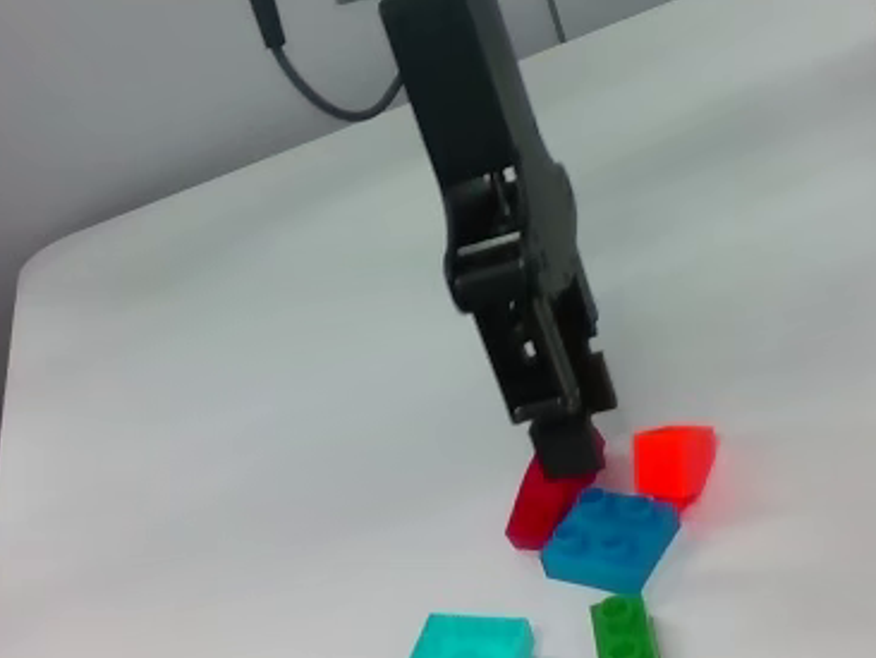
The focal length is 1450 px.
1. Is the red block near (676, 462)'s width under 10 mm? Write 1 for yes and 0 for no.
0
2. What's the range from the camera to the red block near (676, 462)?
45.0 cm
